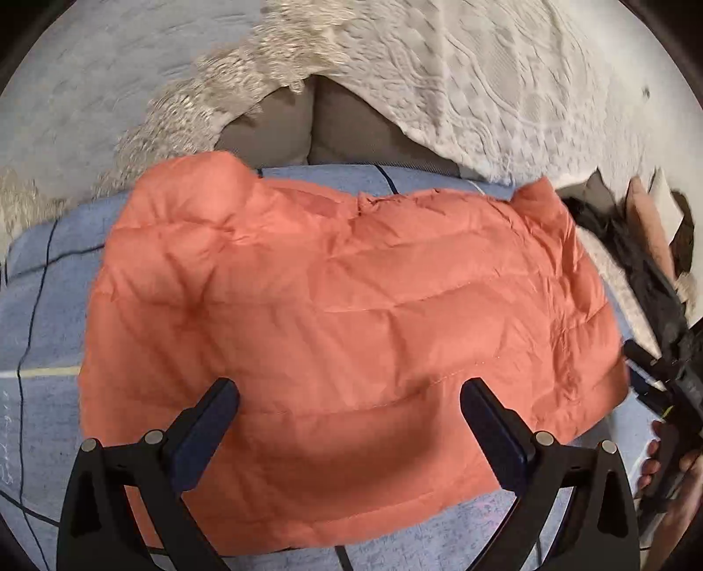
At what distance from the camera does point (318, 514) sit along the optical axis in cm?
9.9

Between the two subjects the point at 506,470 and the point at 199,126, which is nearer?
the point at 506,470

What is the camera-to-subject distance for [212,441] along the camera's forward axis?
80mm

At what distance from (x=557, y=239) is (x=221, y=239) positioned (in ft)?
0.983

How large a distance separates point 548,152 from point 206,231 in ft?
1.896

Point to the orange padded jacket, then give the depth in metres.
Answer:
[334, 316], 0.149 metres

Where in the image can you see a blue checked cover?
(39, 316)

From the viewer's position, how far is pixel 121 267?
0.123 metres

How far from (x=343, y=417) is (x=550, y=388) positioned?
0.594 ft

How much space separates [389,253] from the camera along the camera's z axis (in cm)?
18.1

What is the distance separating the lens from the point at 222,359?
12.5 cm

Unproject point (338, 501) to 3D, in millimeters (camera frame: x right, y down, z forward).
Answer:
(-4, 97, 103)

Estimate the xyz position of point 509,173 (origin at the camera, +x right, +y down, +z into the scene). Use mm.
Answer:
(291, -224, 384)

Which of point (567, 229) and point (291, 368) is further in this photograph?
point (567, 229)

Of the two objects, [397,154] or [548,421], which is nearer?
[548,421]

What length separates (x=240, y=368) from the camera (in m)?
0.124

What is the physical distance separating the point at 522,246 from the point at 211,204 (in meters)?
0.241

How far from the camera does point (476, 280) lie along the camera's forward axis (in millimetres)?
173

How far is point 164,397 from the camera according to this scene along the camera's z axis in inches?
4.32
